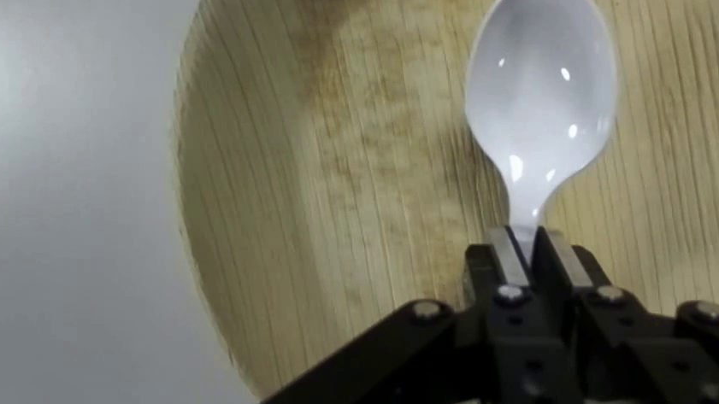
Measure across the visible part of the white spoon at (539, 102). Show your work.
Real size ≈ 4.2 cm
Endpoints: (465, 102), (616, 102)
Size in the image = 616 - 465 = 151 px
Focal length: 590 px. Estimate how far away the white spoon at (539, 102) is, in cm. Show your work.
Depth = focal length * real size / size in the image = 590 * 4.2 / 151 = 16.4 cm
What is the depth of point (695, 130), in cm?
17.7
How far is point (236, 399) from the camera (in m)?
0.259
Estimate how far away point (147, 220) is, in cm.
24.1
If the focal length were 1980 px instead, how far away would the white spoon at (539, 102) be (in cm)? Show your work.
Depth = focal length * real size / size in the image = 1980 * 4.2 / 151 = 55.1 cm
